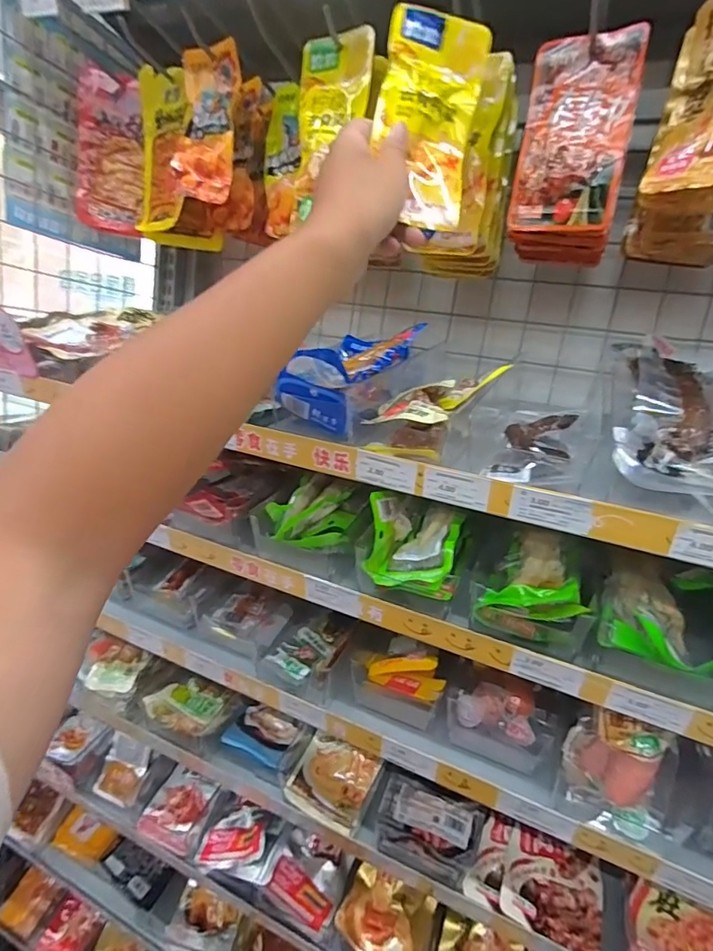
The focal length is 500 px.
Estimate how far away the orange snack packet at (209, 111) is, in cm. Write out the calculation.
Opposite edges: (225, 39), (210, 205)
Actual span ≈ 18.7 cm
Apparent span = sqrt((225 - 210)^2 + (205 - 39)^2) = 167 px
Depth = focal length * actual span / apparent span = 500 * 18.7 / 167 = 56.0 cm
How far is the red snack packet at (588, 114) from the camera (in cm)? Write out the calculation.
Opposite edges: (601, 33), (567, 232)
Actual span ≈ 18.1 cm
Apparent span = sqrt((601 - 567)^2 + (232 - 33)^2) = 202 px
Depth = focal length * actual span / apparent span = 500 * 18.1 / 202 = 44.8 cm
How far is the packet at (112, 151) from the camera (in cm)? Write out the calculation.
Opposite edges: (111, 75), (108, 233)
Actual span ≈ 20.8 cm
Apparent span = sqrt((111 - 108)^2 + (233 - 75)^2) = 158 px
Depth = focal length * actual span / apparent span = 500 * 20.8 / 158 = 65.8 cm
